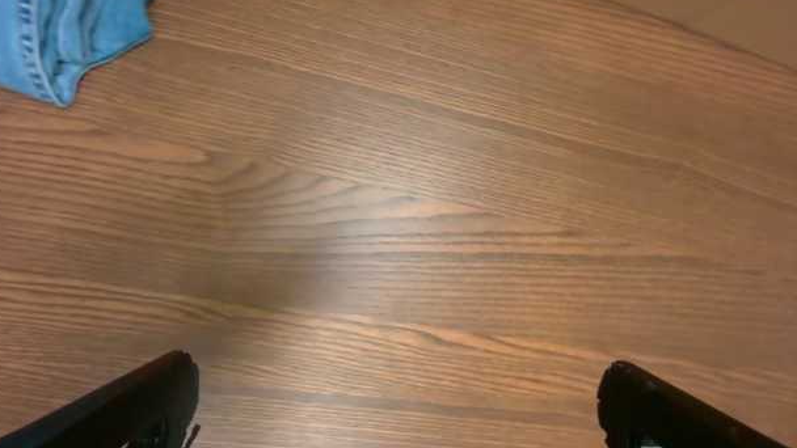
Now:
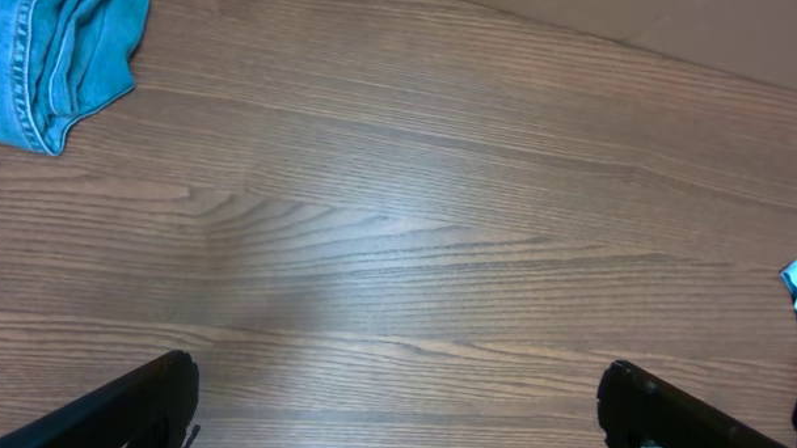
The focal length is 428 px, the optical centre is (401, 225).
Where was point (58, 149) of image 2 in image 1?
[67, 100]
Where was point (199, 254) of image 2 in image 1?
[215, 224]
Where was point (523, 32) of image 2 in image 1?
[576, 6]
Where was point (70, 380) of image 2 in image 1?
[75, 346]
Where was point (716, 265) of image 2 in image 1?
[748, 272]
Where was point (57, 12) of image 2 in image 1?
out of view
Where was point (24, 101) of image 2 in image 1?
[31, 43]
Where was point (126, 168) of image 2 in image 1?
[140, 125]
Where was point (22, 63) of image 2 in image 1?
[30, 0]
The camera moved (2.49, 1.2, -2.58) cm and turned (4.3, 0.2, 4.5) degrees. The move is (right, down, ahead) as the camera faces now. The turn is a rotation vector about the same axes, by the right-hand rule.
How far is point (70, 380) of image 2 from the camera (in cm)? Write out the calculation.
Same point in image 1: (75, 346)
Lens distortion: small
Without the rotation = (75, 346) rotated by (-4.3, -0.2, -4.5) degrees = (76, 408)
Disparity in y = 408 - 380 = 28 px
Pixels from centre = 408 - 225 = 183 px
Depth = (focal length · move down - pixels from centre · move ahead) / disparity = (428 · 1.2 - 183 · (-2.58)) / 28 = (513.6 - (-472.14)) / 28 = 985.74 / 28 = 35.2 cm
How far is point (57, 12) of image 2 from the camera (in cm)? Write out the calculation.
Same point in image 1: out of view, so can't triangulate
Depth ≈ 33.6 cm
